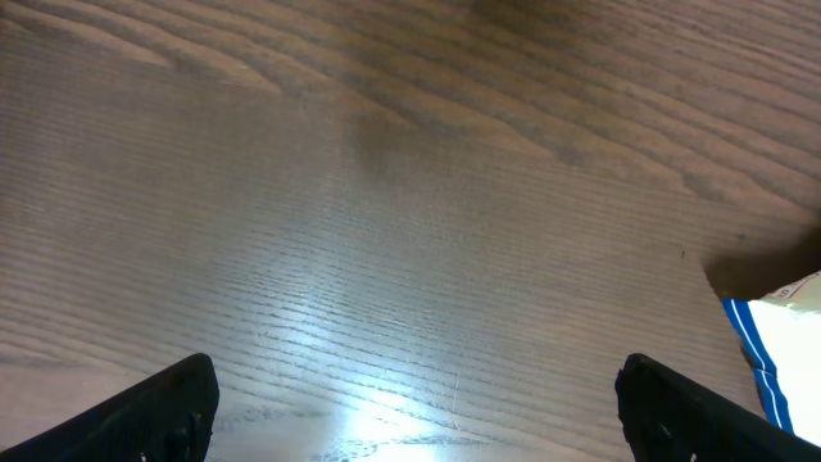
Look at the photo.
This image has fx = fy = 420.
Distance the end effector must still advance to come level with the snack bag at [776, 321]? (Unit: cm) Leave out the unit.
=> 14.0
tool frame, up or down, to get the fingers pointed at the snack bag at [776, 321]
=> down
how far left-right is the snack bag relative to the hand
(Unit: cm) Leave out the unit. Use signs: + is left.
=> -23.1
